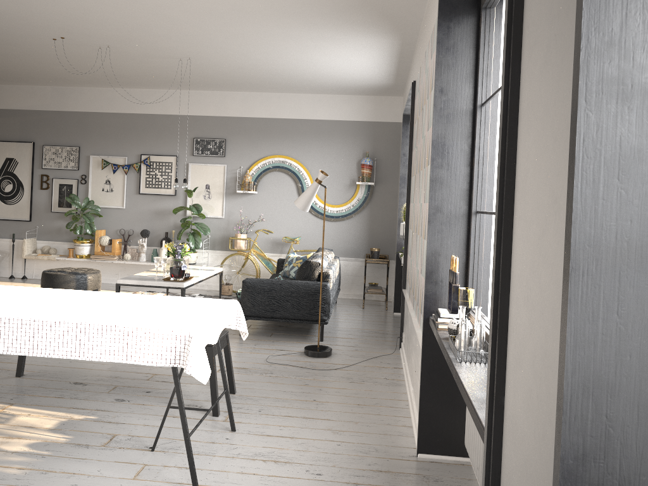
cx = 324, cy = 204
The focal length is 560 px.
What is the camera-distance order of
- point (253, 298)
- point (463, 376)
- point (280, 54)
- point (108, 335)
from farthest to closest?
point (280, 54), point (253, 298), point (108, 335), point (463, 376)

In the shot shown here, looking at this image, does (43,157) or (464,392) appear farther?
(43,157)

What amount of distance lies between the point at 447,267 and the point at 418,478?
111 centimetres

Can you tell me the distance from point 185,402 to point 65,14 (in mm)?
3604

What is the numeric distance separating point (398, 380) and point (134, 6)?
12.6ft

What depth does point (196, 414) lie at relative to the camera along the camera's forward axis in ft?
11.9

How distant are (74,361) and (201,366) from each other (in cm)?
256

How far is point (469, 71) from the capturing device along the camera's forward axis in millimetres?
3126

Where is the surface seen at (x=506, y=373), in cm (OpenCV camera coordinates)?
(44, 41, 136)

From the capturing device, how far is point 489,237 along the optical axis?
312 cm

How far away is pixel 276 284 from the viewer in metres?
5.64

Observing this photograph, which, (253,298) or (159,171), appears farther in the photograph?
(159,171)

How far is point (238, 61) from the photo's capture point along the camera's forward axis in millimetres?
6517

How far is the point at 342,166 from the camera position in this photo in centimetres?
828

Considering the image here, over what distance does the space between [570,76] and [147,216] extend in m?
8.19

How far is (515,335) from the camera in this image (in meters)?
1.29

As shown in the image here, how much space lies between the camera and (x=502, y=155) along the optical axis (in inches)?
54.1

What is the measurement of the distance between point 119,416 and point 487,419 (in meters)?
2.84

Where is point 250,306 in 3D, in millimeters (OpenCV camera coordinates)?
(-735, 1025, 5633)

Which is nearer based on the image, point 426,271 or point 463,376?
point 463,376

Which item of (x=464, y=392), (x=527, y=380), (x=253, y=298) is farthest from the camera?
(x=253, y=298)

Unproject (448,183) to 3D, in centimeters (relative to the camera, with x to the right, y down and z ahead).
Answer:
(70, -12, 314)

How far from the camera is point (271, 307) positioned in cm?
561
